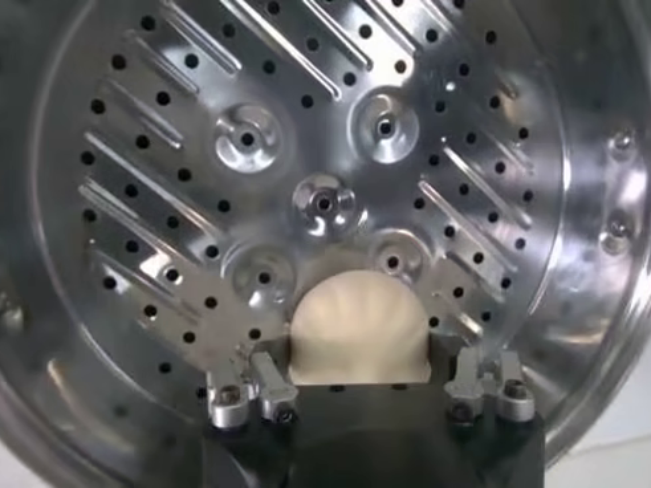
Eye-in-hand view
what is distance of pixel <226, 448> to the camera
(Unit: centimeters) about 13.6 cm
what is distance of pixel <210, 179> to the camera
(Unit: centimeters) about 22.7 cm
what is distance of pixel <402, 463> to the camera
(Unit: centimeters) about 12.7 cm
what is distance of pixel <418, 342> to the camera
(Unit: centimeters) about 22.2 cm
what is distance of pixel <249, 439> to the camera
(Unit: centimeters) about 14.0 cm
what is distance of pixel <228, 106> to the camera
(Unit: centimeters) about 22.2 cm
